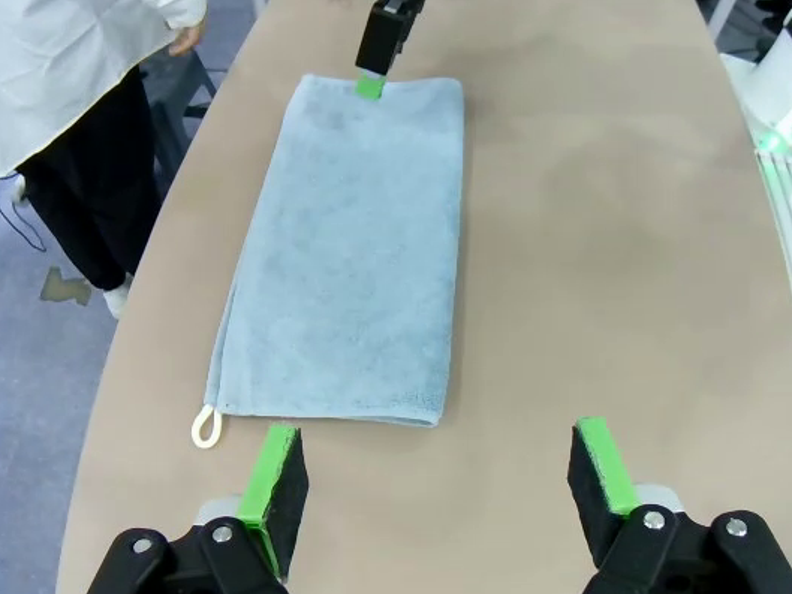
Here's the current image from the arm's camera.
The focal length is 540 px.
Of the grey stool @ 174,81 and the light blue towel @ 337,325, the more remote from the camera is the grey stool.
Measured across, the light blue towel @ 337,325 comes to 17.5cm.
